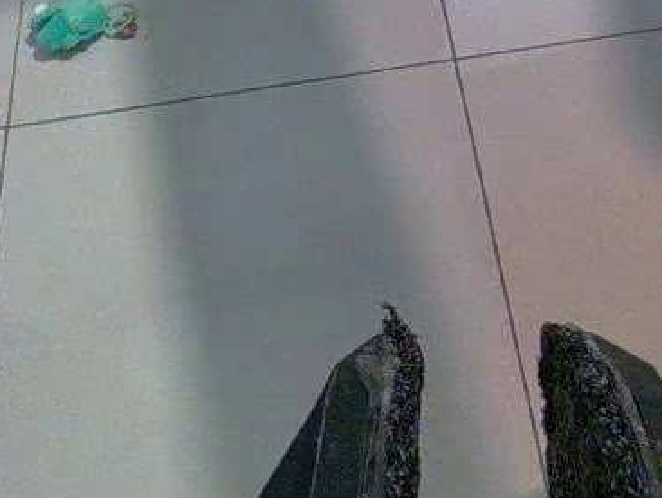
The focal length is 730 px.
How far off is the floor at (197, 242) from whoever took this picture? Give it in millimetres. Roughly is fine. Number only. 862
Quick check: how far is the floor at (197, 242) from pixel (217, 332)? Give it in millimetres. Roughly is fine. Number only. 115
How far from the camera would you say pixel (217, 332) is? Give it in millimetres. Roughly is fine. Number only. 809
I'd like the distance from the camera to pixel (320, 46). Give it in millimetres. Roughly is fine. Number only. 960
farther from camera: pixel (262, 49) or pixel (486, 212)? pixel (262, 49)
